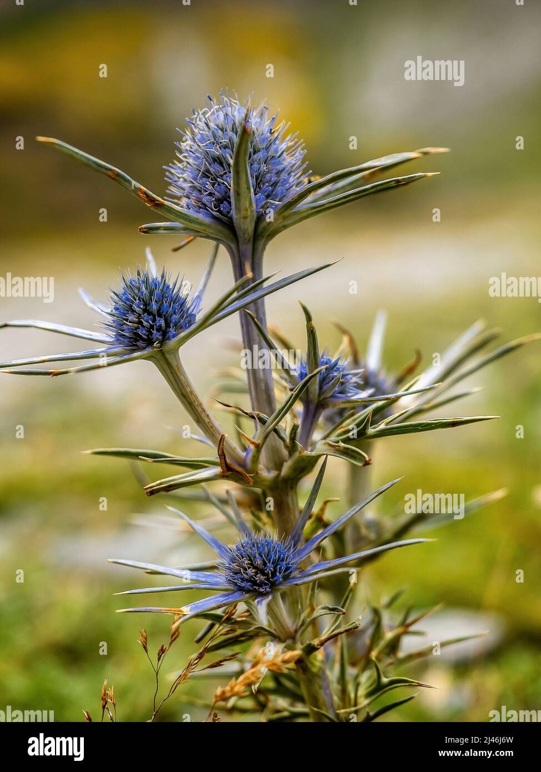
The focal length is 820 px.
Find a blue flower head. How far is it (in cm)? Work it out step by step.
Position in the image: (259, 561)
Edges: (122, 610), (423, 540)
Size in the image = sqrt((423 - 122)^2 + (610 - 540)^2) = 309 px
Actual size ≈ 4.9 cm
Depth = focal length * actual size / size in the image = 820 * 4.9 / 309 = 13.0 cm
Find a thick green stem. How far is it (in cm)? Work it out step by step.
Position in the image: (192, 400)
Edges: (158, 351), (238, 463)
Size in the image = sqrt((238 - 158)^2 + (463 - 351)^2) = 138 px
Actual size ≈ 2.2 cm
Depth = focal length * actual size / size in the image = 820 * 2.2 / 138 = 13.1 cm
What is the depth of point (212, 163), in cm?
12.5
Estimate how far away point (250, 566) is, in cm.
12.9
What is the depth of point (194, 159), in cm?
12.6
